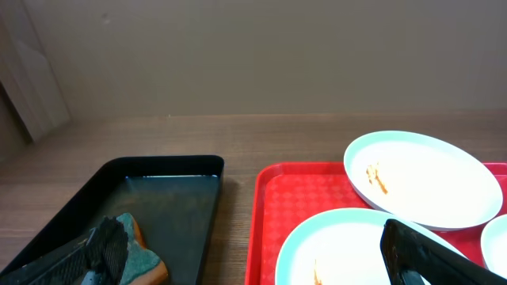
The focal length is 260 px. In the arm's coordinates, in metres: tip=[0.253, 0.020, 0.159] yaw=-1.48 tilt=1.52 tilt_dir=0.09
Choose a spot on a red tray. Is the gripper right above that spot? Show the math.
Red tray: pixel (302, 188)
Where the gripper would land: below the image
Offset right in the image: about 0.063 m
Offset up in the image: about 0.224 m
Image right, in the arm's axes = (cos(yaw), sin(yaw)) = (cos(-1.48), sin(-1.48)) = (0.091, -0.996)
Image up, in the arm's axes = (-sin(yaw), cos(yaw)) = (0.996, 0.091)
Move = offset right * image right + offset up * image up = 0.063 * (0.091, -0.996) + 0.224 * (0.996, 0.091) = (0.229, -0.042) m
Target = tip + move = (0.253, 0.020) + (0.229, -0.042) = (0.482, -0.022) m
Length of the move = sqrt(0.229^2 + (-0.042)^2) = 0.233 m
Lined up (within 0.02 m)? 0.233 >= 0.02, so no
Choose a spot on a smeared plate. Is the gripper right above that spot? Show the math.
Smeared plate: pixel (442, 187)
Where the gripper would land: below the image
Offset right in the image: about 0.254 m
Offset up in the image: about 0.211 m
Image right, in the arm's axes = (cos(yaw), sin(yaw)) = (cos(-1.48), sin(-1.48)) = (0.091, -0.996)
Image up, in the arm's axes = (-sin(yaw), cos(yaw)) = (0.996, 0.091)
Move = offset right * image right + offset up * image up = 0.254 * (0.091, -0.996) + 0.211 * (0.996, 0.091) = (0.233, -0.234) m
Target = tip + move = (0.253, 0.020) + (0.233, -0.234) = (0.486, -0.214) m
Length of the move = sqrt(0.233^2 + (-0.234)^2) = 0.330 m
Lined up (within 0.02 m)? 0.330 >= 0.02, so no
